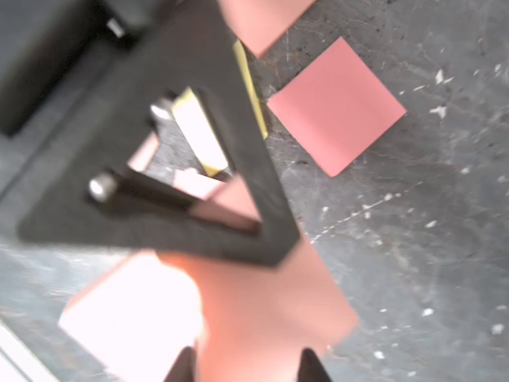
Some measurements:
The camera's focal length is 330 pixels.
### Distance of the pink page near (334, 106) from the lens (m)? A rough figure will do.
approx. 0.25 m

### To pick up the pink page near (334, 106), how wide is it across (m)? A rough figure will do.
approx. 0.08 m

